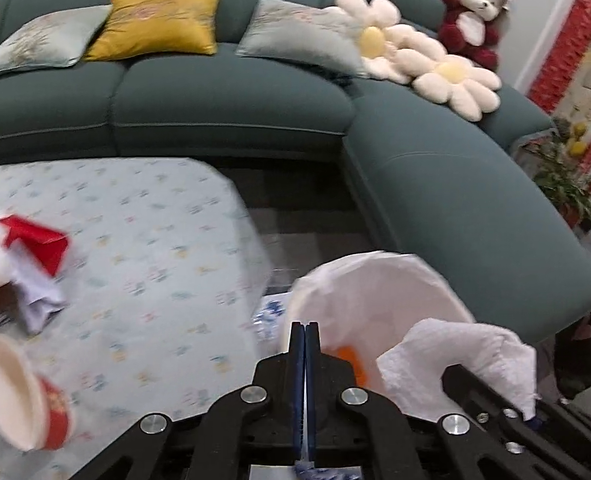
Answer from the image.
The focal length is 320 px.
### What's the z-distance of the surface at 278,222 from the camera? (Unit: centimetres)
106.7 centimetres

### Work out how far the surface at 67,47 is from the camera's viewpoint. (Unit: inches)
26.4 inches

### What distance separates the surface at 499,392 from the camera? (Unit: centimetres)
12.3 centimetres

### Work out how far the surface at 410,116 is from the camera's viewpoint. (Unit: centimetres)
93.7 centimetres

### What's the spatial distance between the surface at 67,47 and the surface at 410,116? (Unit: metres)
1.115 metres

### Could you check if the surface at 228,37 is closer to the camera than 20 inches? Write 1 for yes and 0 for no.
0

